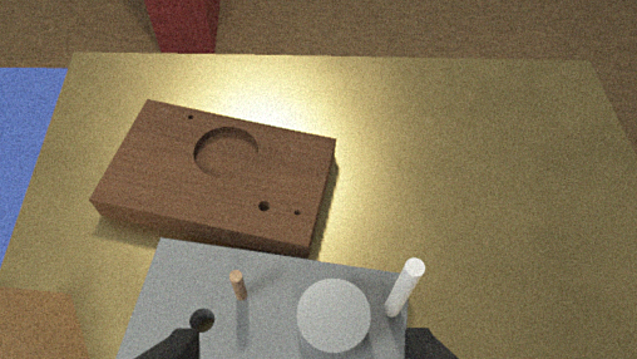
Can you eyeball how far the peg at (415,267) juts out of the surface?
about 67 millimetres
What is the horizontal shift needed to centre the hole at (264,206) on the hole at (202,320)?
about 82 millimetres
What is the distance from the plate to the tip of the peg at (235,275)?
about 32 millimetres
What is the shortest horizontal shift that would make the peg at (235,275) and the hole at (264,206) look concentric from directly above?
about 62 millimetres
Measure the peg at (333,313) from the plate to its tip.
about 25 millimetres
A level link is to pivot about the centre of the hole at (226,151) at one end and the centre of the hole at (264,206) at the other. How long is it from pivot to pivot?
about 53 millimetres
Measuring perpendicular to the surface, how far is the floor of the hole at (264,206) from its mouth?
about 7 millimetres
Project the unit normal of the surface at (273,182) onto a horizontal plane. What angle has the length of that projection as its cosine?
about 90°
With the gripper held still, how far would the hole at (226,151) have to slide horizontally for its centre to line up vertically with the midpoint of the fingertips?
about 173 millimetres
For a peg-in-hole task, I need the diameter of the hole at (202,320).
about 14 millimetres
